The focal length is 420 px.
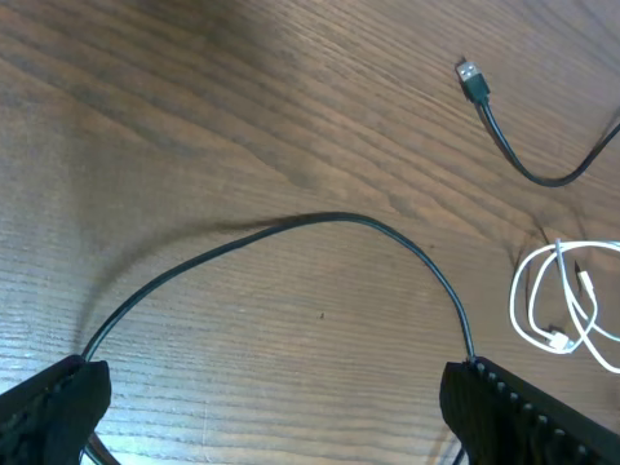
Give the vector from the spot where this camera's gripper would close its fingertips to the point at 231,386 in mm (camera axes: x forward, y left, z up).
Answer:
(157, 40, -60)

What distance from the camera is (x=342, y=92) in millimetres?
283

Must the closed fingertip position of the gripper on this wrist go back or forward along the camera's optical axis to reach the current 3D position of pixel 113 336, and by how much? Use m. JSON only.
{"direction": "forward", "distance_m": 0.123}

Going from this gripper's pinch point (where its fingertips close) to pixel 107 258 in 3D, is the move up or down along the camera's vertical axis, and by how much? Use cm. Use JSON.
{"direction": "up", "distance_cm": 2.0}

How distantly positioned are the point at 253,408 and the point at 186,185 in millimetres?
143

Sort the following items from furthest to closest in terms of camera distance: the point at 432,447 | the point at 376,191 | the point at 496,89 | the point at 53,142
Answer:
1. the point at 496,89
2. the point at 432,447
3. the point at 376,191
4. the point at 53,142

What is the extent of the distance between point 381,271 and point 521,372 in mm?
182

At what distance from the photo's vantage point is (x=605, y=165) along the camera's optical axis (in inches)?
17.02

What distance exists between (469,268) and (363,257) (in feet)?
0.342

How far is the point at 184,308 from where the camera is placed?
0.775 ft

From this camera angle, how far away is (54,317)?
8.04 inches

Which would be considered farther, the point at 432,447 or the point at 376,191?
the point at 432,447

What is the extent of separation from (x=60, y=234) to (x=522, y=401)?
21.1 centimetres

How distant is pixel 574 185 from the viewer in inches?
16.11

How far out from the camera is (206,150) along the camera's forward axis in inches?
9.43

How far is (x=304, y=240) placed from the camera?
10.74 inches

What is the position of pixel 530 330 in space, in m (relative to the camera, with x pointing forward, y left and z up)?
(0.385, -0.194, -0.086)

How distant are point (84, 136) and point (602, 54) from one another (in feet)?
1.544

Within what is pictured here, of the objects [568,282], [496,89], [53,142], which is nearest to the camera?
[53,142]

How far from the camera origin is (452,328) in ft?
1.115

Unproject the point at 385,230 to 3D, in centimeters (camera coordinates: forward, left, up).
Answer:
(30.2, -5.3, 0.1)

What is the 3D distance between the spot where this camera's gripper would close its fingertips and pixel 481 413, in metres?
0.044

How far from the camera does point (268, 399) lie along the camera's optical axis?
0.264 meters

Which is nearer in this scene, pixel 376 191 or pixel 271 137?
pixel 271 137

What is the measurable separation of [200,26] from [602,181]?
406 mm

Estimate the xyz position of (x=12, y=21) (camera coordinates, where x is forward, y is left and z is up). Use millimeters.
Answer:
(191, 145, 103)
